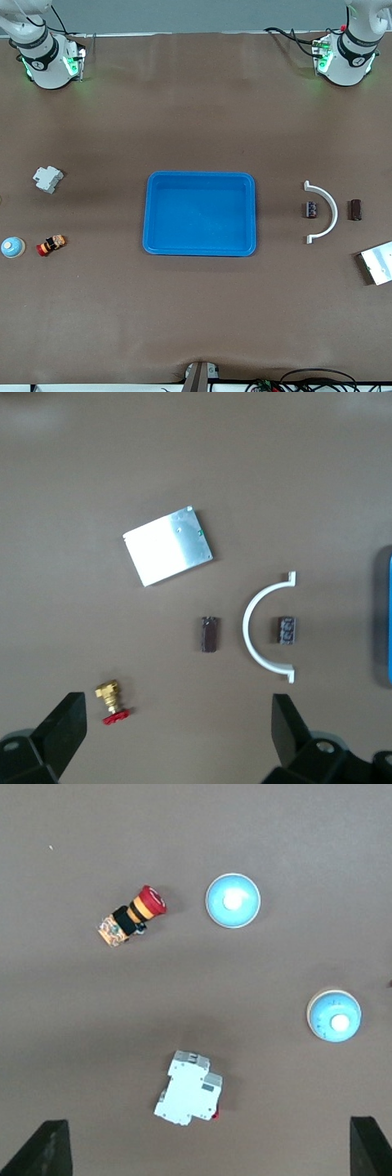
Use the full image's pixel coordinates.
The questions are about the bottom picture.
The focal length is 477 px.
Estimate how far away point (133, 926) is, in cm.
54.0
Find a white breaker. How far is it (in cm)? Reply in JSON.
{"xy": [187, 1090], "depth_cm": 55.8}
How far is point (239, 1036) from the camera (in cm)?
58.6
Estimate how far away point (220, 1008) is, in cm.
58.2
